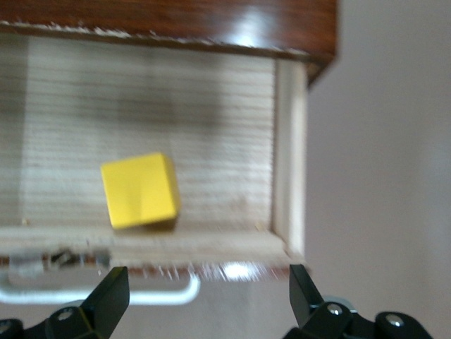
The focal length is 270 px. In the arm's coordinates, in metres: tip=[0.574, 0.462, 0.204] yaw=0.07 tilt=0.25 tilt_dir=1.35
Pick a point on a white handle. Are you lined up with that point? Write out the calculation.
White handle: pixel (163, 297)
Going straight down, the gripper lands at: (208, 260)
Gap right in the image ≈ -0.038 m
Gap up in the image ≈ -0.036 m
Image right, in the arm's axes = (cos(yaw), sin(yaw)) = (cos(0.07), sin(0.07)) = (0.998, 0.070)
Image up, in the arm's axes = (-sin(yaw), cos(yaw)) = (-0.070, 0.998)
Move = gap right × image right + gap up × image up = -0.038 × (0.998, 0.070) + (-0.036) × (-0.070, 0.998) = (-0.035, -0.039) m
Target = tip + move = (0.574, 0.462) + (-0.035, -0.039) = (0.539, 0.423) m
Length of the move = √((-0.035)² + (-0.039)²) = 0.052 m
Lined up (within 0.02 m)? 0.052 ≥ 0.02, so no
